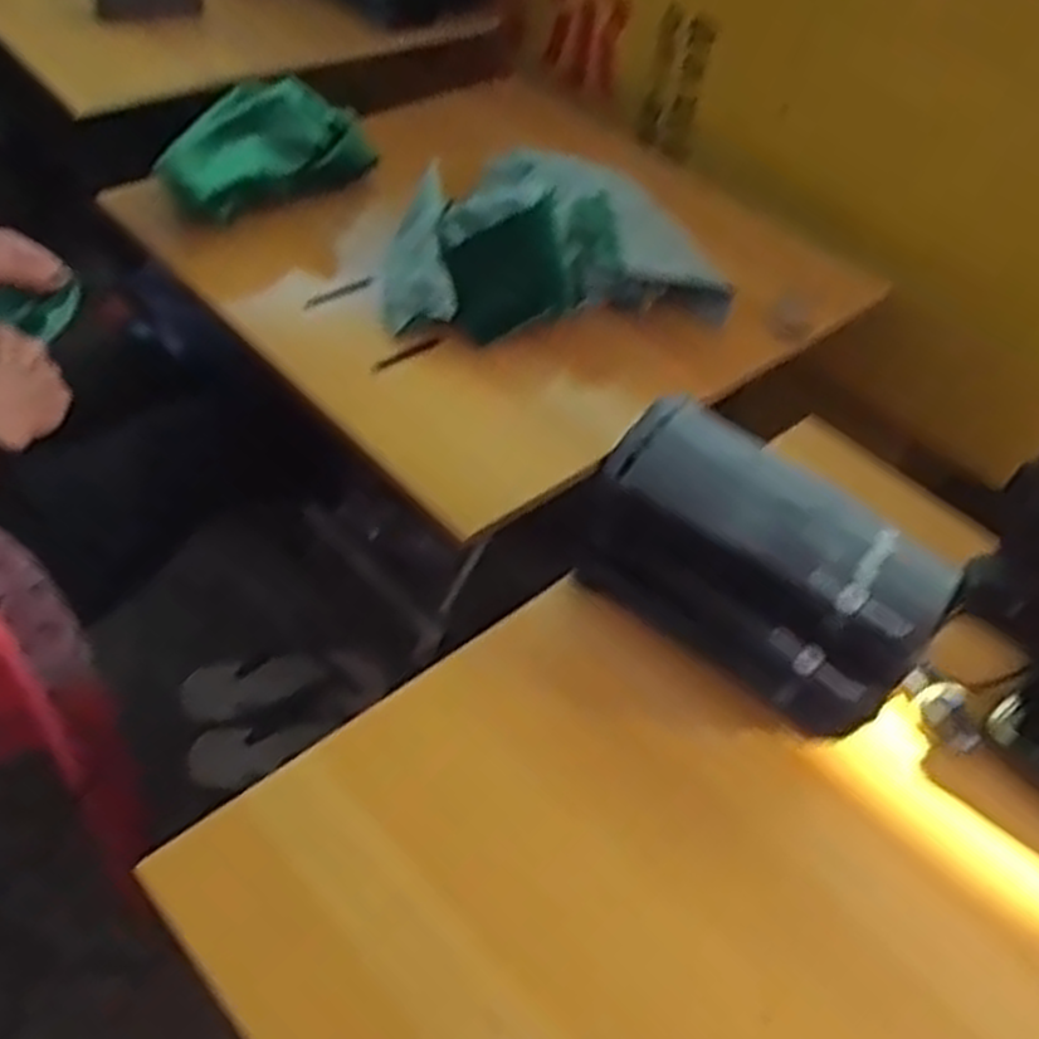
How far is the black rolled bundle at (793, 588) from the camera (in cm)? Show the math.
Endpoints: (602, 464), (912, 670)
True size ≈ 22.8 cm
Apparent size = √((912 - 602)² + (670 - 464)²) = 372 px
Focal length ≈ 990 px
Distance = focal length × true size / apparent size = 990 × 22.8 / 372 = 60.7 cm
